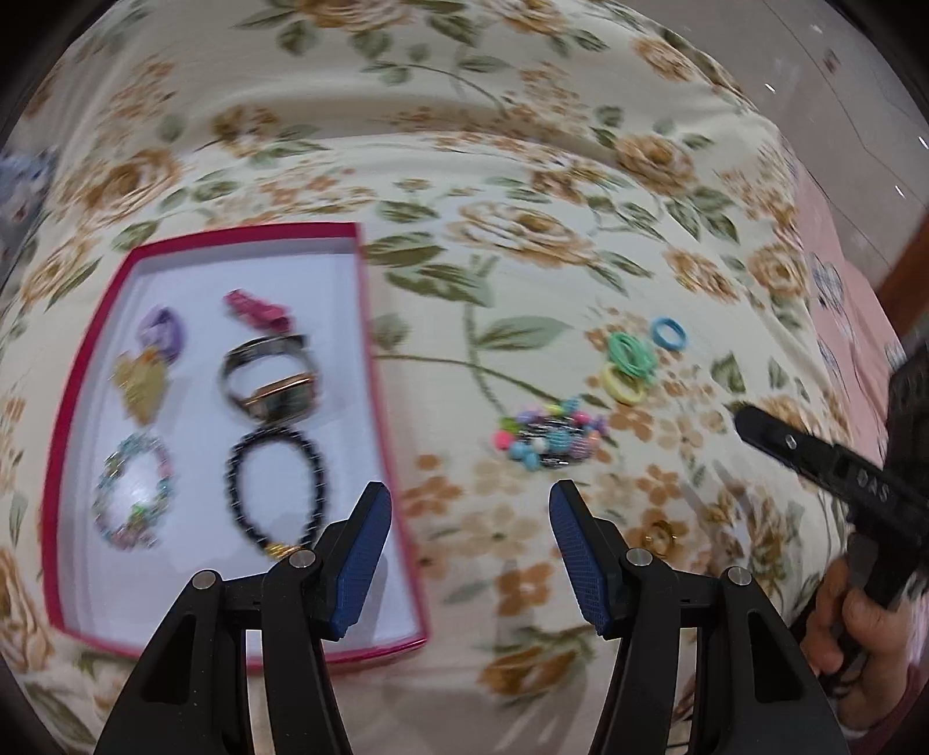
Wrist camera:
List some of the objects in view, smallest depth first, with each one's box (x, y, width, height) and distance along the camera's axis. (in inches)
wristwatch: [219, 335, 100, 90]; 6.8 in
pink hair clip: [224, 289, 67, 46]; 7.9 in
colorful bead bracelet: [494, 398, 113, 73]; 7.9 in
gold ring: [600, 362, 46, 43]; 9.9 in
green hair tie: [607, 332, 50, 51]; 10.5 in
blue hair tie: [650, 317, 37, 34]; 11.5 in

